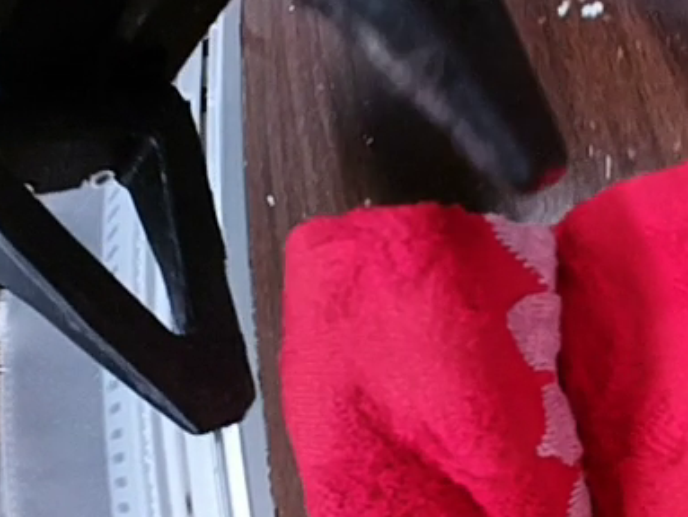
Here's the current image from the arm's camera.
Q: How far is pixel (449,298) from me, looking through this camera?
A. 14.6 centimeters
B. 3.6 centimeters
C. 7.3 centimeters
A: C. 7.3 centimeters
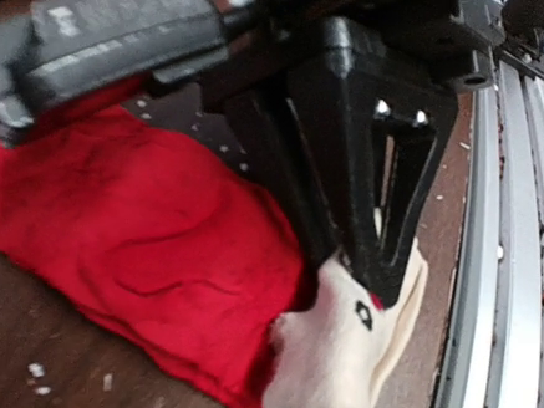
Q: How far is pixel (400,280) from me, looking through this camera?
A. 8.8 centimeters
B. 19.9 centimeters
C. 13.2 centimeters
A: C. 13.2 centimeters
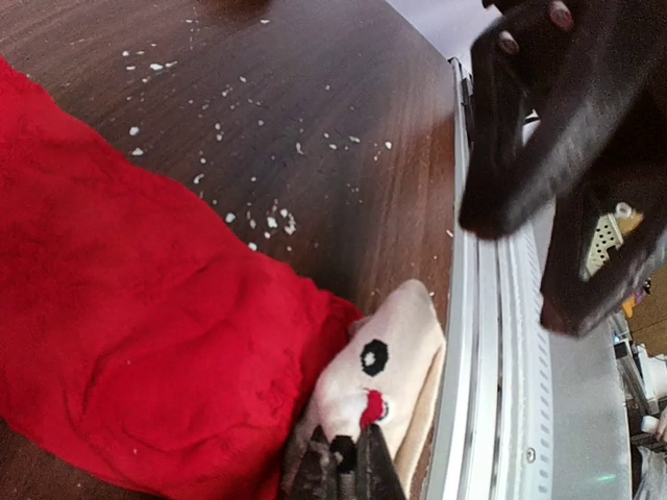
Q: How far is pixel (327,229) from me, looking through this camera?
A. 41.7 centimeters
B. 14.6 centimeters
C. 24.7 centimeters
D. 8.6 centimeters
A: B. 14.6 centimeters
